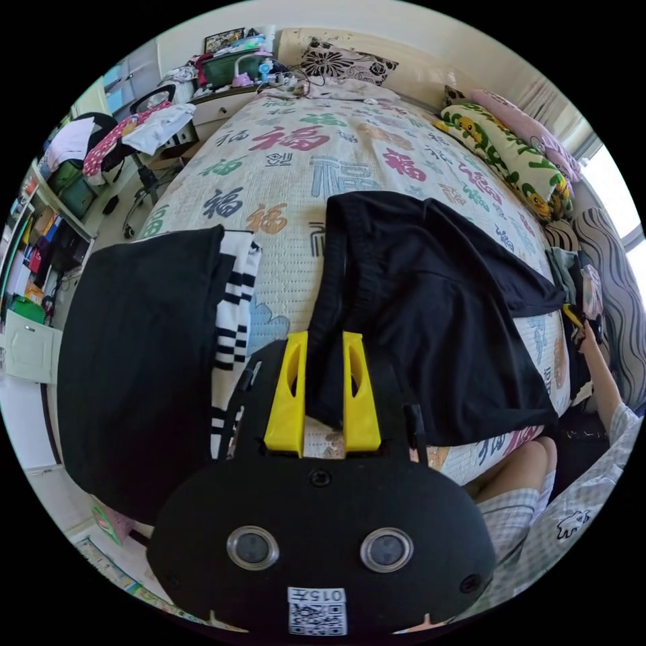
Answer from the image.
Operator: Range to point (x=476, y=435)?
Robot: Roughly 25.1cm.
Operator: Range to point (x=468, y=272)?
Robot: Roughly 29.6cm.
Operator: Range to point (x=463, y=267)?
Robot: Roughly 29.7cm.
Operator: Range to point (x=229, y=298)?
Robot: Roughly 20.0cm.
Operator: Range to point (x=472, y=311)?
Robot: Roughly 28.5cm.
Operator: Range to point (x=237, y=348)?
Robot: Roughly 21.5cm.
